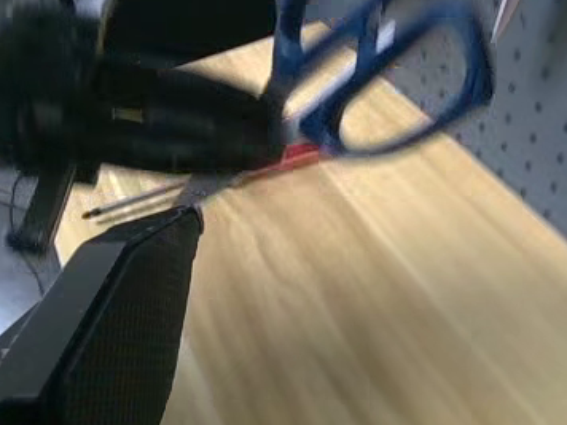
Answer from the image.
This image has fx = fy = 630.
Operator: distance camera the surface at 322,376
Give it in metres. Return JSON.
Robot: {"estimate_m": 0.352}
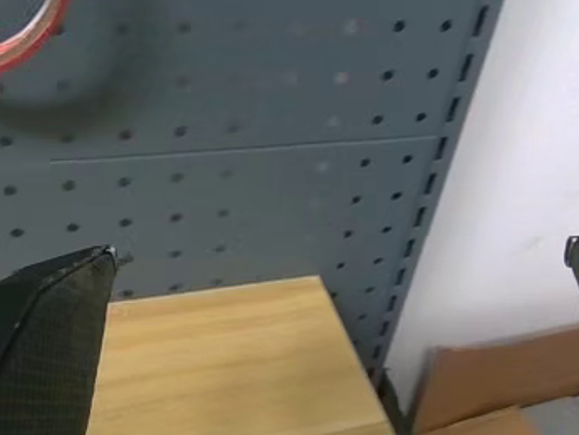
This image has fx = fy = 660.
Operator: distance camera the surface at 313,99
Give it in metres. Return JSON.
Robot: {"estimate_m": 0.294}
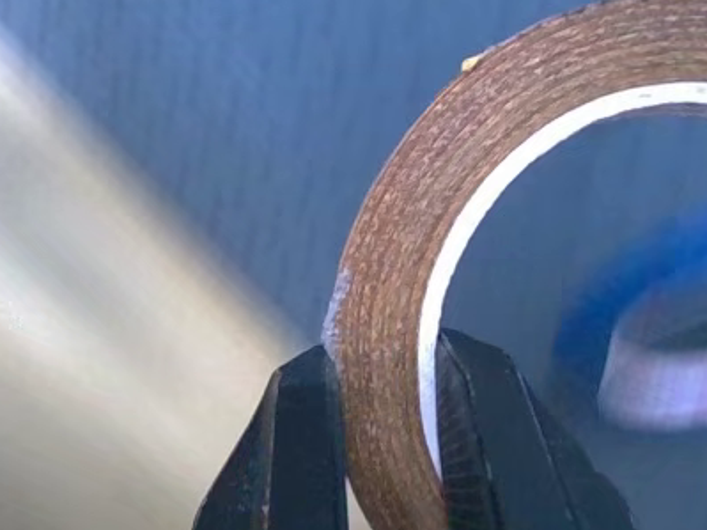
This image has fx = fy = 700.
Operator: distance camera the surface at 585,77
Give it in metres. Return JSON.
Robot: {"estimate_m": 0.098}
